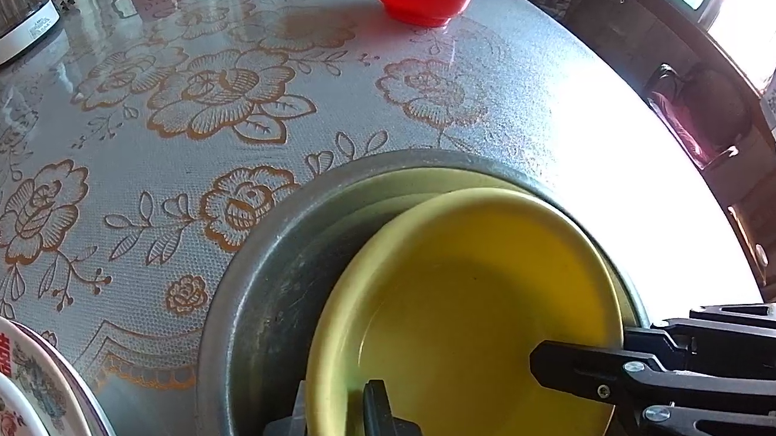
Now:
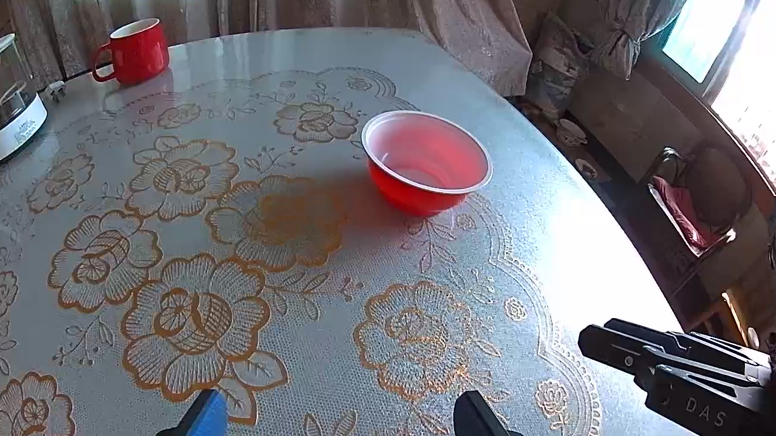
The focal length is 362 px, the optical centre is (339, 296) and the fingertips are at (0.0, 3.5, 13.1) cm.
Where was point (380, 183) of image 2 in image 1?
out of view
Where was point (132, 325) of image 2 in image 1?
[159, 100]
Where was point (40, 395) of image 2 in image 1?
[54, 178]
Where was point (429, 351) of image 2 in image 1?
[449, 98]
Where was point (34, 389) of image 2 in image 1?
[49, 176]
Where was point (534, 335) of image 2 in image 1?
[544, 106]
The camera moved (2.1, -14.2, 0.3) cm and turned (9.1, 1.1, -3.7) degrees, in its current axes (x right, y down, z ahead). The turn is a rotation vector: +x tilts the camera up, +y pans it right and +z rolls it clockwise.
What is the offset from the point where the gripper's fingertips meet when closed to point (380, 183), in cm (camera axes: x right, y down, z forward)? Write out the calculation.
Match in image 1: out of view, so can't triangulate
Depth: about 28.6 cm
Right of the camera: about 3.4 cm
Down from the camera: about -9.3 cm
Offset = (right, down, depth) - fingertips = (3.4, -9.3, 28.6) - (0.0, 3.5, 13.1) = (3.4, -12.8, 15.5) cm
Between the fingers? no
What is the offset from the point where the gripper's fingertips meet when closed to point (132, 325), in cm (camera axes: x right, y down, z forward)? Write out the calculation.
Match in image 1: (159, 100)
Lens distortion: too large to triangulate
Depth: about 23.4 cm
Right of the camera: about -15.2 cm
Down from the camera: about 2.1 cm
Offset = (right, down, depth) - fingertips = (-15.2, 2.1, 23.4) - (0.0, 3.5, 13.1) = (-15.2, -1.4, 10.3) cm
Between the fingers? no
